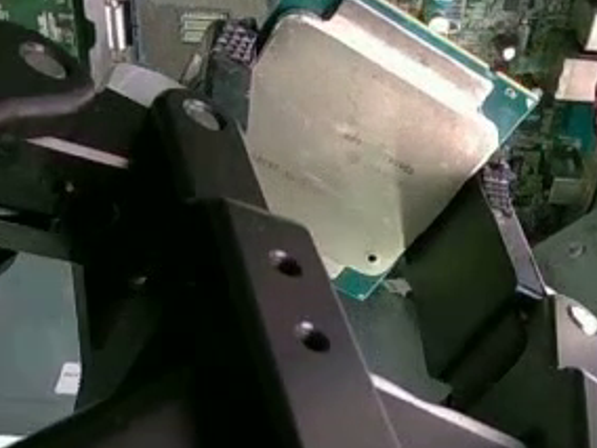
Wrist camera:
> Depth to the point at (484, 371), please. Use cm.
It's 13.2 centimetres away.
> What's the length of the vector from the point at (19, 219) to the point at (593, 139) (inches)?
approx 11.5 inches
